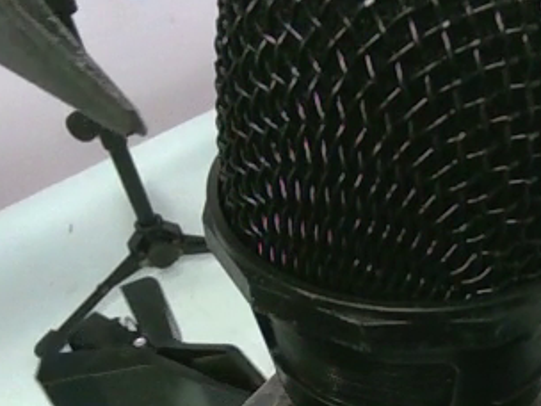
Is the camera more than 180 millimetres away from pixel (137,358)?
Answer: yes
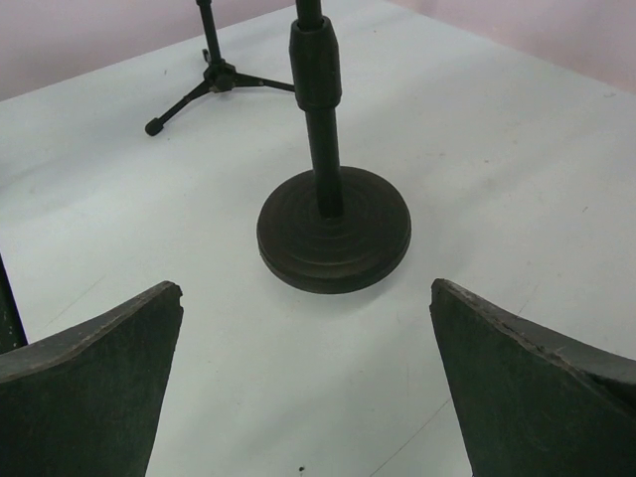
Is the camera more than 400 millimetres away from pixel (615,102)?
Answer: yes
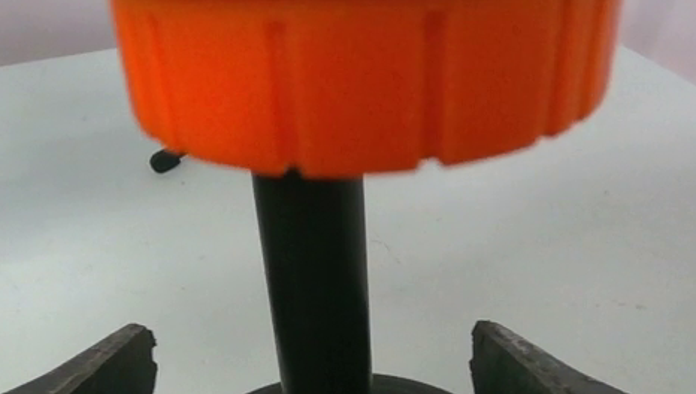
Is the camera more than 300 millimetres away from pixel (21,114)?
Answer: yes
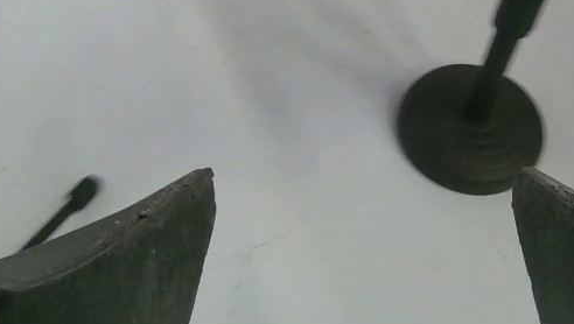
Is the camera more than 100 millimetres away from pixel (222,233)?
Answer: yes
